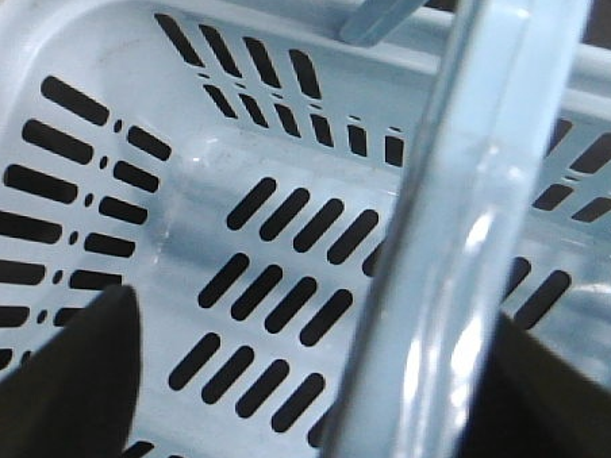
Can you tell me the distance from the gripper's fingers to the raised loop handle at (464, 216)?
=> About 4.8cm from the raised loop handle at (464, 216).
